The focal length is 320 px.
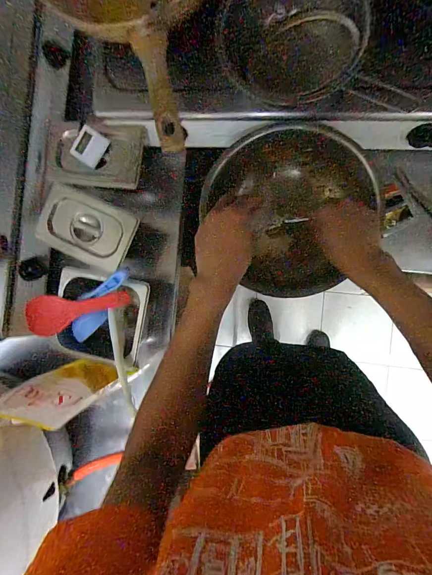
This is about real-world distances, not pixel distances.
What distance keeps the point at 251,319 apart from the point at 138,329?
87.1 cm

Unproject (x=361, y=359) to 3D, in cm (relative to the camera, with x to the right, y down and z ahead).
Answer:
(60.3, 30.0, 131.7)

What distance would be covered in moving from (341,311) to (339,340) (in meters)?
0.12

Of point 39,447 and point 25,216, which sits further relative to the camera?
point 25,216

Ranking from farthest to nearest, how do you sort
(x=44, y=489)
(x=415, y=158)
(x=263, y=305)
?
1. (x=263, y=305)
2. (x=415, y=158)
3. (x=44, y=489)

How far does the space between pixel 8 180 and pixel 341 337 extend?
1.26 metres

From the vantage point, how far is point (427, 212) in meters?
0.58

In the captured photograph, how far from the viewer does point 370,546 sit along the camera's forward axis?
9.19 inches

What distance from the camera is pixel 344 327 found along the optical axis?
1340mm

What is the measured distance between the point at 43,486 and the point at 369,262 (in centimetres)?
60.1

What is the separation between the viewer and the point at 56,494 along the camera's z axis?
531 mm

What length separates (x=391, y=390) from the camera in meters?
1.24

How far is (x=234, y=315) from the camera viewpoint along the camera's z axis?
141.0 cm

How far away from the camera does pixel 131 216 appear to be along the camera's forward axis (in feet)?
1.87

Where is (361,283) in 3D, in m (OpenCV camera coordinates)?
(0.194, -0.006, 0.426)

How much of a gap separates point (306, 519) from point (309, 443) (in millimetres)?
105

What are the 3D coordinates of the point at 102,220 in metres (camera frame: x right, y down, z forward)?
(-0.204, -0.120, 0.574)

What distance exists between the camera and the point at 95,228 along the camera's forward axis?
0.58 metres

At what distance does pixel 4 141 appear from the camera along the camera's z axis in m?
0.57

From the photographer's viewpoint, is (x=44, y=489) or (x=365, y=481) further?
(x=44, y=489)

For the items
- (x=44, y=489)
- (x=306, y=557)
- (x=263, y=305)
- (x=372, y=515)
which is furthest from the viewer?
(x=263, y=305)

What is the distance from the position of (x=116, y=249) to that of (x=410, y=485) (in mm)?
521

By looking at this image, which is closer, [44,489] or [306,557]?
[306,557]
